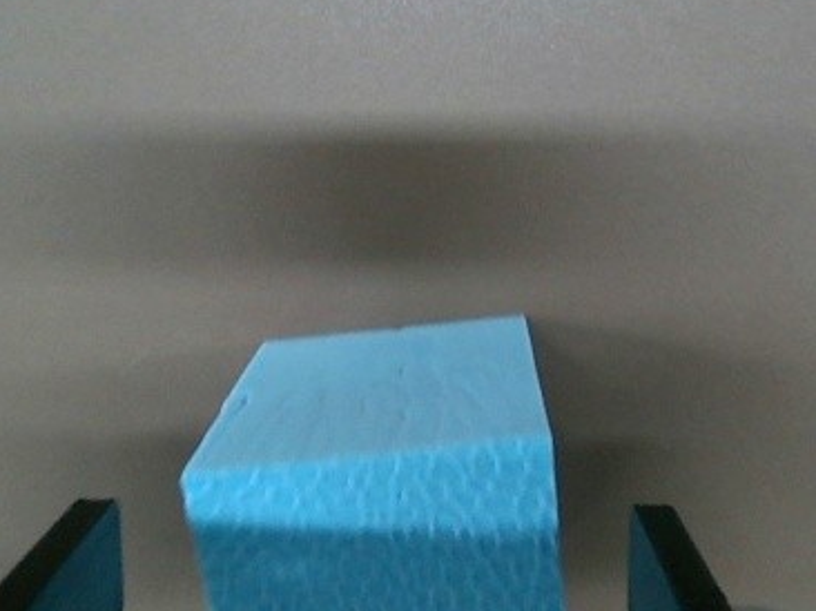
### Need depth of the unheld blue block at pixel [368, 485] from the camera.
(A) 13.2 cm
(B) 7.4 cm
A

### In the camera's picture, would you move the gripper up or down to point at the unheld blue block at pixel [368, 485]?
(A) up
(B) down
A

